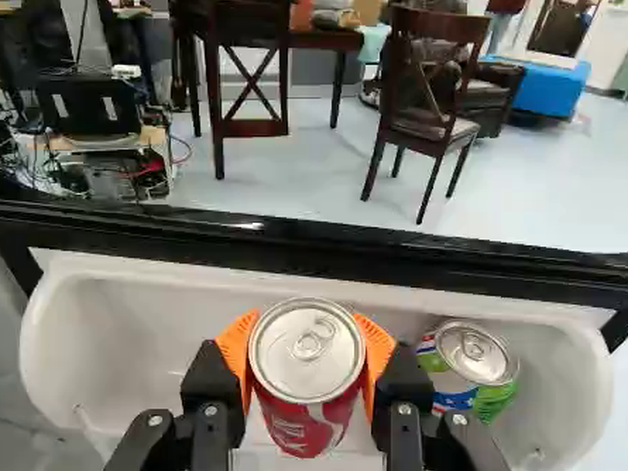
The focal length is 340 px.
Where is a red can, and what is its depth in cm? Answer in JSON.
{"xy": [305, 347], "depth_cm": 16.9}
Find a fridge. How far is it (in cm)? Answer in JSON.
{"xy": [69, 316], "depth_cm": 22.3}
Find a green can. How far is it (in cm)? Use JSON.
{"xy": [472, 368], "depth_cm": 21.2}
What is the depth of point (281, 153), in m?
2.370
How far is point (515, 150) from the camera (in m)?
2.929
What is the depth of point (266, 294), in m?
0.228
